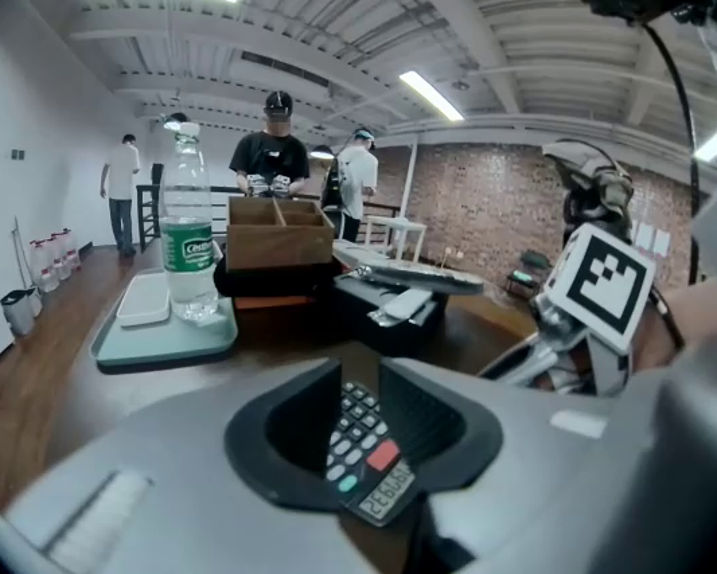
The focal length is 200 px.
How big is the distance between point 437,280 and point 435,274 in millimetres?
12

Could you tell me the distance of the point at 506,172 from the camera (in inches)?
97.88

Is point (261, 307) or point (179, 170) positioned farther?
point (261, 307)

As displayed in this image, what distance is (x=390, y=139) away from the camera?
3804 mm

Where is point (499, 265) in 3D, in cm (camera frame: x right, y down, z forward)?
(229.1, -30.1, 290.6)

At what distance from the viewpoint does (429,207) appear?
3.644 metres

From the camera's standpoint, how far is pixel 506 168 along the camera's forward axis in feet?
8.080

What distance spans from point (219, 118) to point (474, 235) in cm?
644.9

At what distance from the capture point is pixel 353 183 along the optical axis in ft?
5.306

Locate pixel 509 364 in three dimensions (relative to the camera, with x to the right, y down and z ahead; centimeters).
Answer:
(15.3, 8.3, 17.8)

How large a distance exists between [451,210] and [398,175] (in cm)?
143.4

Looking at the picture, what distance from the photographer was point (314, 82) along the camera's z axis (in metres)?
2.020

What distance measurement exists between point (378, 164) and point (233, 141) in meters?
4.051

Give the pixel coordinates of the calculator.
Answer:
(369, 453)

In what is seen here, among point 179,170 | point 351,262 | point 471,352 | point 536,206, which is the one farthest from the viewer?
point 536,206

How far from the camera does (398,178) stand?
3933 millimetres

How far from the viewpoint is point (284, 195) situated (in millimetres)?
942

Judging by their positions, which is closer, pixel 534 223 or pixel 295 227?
pixel 295 227
